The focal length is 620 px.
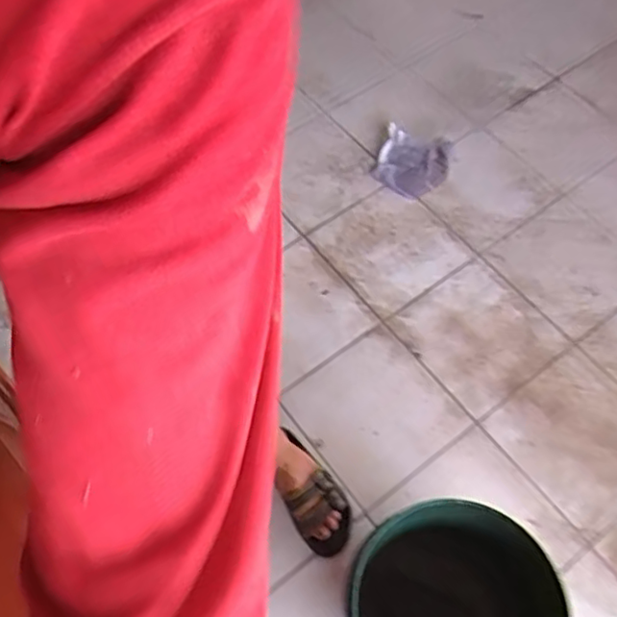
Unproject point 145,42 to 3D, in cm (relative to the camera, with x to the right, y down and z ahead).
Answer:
(-4.2, -6.9, 16.1)

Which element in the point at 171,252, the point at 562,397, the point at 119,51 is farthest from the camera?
the point at 562,397

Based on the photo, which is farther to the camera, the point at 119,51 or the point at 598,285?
the point at 598,285

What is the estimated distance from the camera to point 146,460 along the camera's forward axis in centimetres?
23.4

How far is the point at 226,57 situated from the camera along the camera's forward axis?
0.17 metres

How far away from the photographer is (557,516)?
1189mm

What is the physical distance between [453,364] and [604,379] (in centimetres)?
31.6

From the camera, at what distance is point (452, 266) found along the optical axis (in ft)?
4.82

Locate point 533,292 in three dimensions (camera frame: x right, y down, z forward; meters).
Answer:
(0.515, -0.036, 1.418)

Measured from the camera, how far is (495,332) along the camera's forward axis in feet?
4.53

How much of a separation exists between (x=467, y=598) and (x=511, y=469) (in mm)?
347

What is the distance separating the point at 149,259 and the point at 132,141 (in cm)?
4.2

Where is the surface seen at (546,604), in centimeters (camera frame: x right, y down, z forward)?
(32.5, 40.5, 84.8)

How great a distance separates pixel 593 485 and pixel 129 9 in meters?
1.28

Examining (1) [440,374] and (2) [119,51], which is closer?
(2) [119,51]

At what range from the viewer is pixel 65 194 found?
0.18m

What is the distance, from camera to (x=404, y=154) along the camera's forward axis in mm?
1605

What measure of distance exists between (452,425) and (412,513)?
404 mm

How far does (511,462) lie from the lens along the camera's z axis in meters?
1.24

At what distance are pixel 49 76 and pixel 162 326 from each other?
87mm

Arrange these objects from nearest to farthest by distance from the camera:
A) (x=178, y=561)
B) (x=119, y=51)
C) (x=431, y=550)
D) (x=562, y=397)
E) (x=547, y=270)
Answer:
1. (x=119, y=51)
2. (x=178, y=561)
3. (x=431, y=550)
4. (x=562, y=397)
5. (x=547, y=270)

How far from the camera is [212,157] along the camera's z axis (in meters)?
0.19
